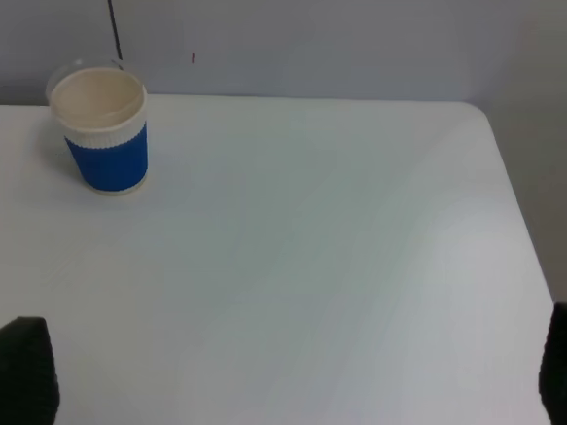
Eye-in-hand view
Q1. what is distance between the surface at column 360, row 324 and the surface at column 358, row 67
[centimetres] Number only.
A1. 26.9

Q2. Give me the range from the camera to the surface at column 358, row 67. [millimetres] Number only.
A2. 583

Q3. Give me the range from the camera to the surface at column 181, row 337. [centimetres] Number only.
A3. 42.5

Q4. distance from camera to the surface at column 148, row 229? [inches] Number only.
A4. 19.3

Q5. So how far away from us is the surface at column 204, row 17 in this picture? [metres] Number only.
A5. 0.531

